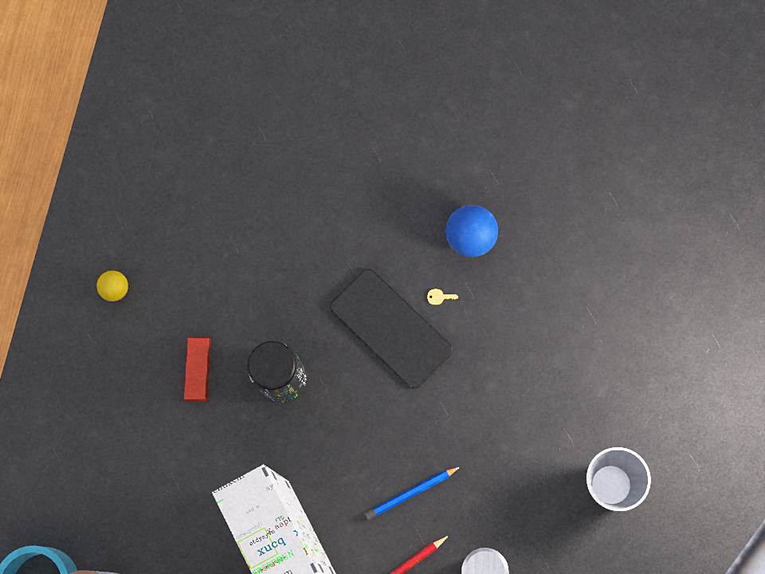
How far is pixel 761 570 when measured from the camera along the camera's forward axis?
123.3 cm

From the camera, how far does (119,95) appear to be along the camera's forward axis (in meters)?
1.796

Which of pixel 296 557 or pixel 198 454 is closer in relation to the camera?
pixel 296 557

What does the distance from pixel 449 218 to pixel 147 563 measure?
0.575 meters

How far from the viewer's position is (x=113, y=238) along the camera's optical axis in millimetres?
1750

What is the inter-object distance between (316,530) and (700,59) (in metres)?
0.795

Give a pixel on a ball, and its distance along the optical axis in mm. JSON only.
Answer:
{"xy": [472, 230], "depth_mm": 1654}

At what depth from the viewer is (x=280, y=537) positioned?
1.433 metres

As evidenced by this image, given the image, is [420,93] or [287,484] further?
[420,93]

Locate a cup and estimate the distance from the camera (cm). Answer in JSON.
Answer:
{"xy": [618, 479], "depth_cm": 163.4}

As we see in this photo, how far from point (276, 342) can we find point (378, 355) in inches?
5.97

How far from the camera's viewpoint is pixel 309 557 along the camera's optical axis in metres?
1.426

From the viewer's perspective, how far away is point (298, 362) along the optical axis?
161.1 cm

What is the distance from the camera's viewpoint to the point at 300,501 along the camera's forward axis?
5.431 ft

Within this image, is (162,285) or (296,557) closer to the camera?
(296,557)

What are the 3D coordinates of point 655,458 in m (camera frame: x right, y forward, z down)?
(0.339, 1.641, 0.212)

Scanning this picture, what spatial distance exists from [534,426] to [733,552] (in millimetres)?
284

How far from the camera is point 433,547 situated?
5.326ft

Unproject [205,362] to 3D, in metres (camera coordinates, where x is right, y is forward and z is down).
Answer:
(-0.225, 1.688, 0.096)
